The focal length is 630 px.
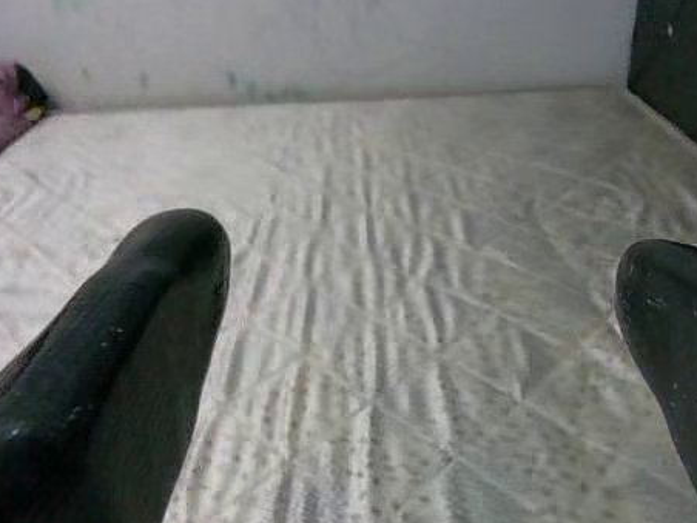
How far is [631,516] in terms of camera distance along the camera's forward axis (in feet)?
1.64

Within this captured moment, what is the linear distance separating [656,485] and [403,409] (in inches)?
8.92

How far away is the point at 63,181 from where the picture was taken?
3.544 feet

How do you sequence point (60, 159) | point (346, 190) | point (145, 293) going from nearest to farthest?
point (145, 293) → point (346, 190) → point (60, 159)

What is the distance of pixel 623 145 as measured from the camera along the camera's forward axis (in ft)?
3.44

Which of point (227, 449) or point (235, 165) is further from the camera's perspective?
point (235, 165)

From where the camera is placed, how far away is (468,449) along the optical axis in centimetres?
56.3

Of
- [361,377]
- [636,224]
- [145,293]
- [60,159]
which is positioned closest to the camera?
[145,293]

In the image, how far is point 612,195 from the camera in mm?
916

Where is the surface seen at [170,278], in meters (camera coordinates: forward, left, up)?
(0.080, 0.022, -0.002)

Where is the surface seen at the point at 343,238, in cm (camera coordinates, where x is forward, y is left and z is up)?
(86.6, 0.8, 3.3)

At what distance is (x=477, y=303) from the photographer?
2.404 feet

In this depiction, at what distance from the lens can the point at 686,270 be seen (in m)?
0.09

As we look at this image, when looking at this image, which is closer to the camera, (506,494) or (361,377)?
(506,494)

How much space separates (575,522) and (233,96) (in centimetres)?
111.1

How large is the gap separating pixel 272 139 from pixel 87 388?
45.01 inches

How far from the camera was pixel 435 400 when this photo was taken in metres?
0.61

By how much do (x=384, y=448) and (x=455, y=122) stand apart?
77.0cm

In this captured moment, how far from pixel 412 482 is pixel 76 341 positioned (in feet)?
1.68

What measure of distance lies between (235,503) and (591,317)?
1.388 ft

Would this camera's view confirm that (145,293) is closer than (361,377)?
Yes

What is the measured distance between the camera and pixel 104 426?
65 millimetres

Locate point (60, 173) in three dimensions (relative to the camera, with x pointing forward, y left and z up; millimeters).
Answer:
(1105, 497, 154)
